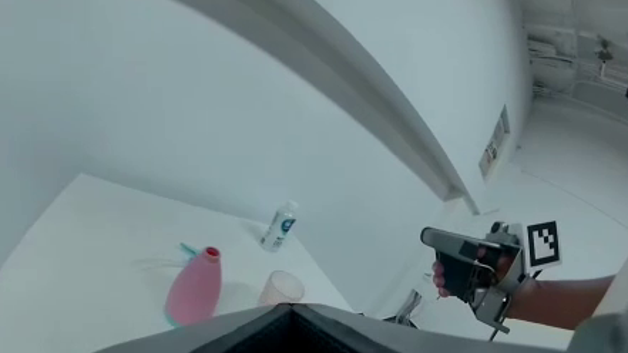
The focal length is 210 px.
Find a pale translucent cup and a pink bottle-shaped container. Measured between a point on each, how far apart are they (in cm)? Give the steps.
Pale translucent cup: at (282, 289), depth ≈ 39.0 cm
Pink bottle-shaped container: at (194, 286), depth ≈ 29.4 cm
Gap in the image plane ≈ 13.5 cm
Depth gap = 39.0 - 29.4 = 9.6 cm
Straight-line distance = sqrt(gap in the image plane^2 + depth gap^2) = sqrt(13.5^2 + 9.6^2) = 16.6 cm
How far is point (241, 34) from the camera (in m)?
0.552
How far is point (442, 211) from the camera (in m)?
1.563
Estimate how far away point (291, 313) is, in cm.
10.0
